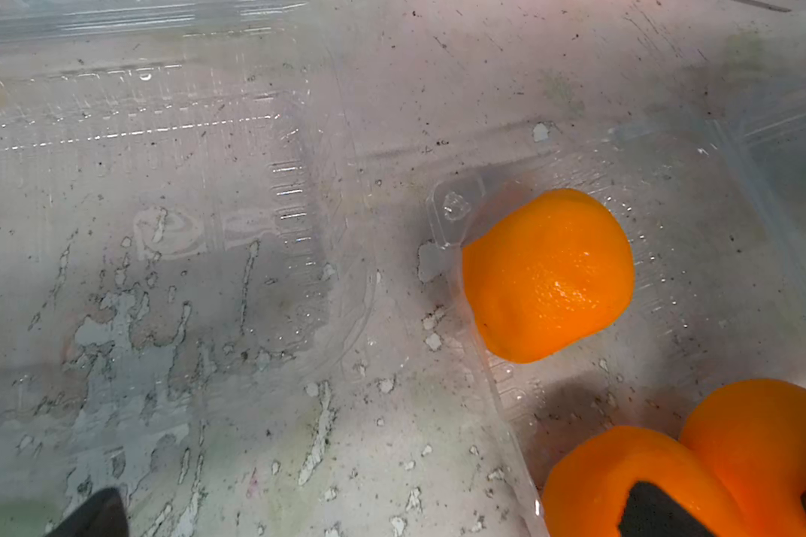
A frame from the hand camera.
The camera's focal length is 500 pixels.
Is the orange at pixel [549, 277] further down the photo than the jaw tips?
no
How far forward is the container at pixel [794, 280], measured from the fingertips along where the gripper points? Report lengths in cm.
approximately 17.8cm
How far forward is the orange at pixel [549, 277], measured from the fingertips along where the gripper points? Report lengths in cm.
approximately 10.0cm
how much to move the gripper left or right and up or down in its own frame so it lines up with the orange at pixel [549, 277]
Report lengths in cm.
6.8cm to the right and 2.5cm down
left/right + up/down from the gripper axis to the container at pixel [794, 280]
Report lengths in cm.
24.2cm to the right and 8.0cm down
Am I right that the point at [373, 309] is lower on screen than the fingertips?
no
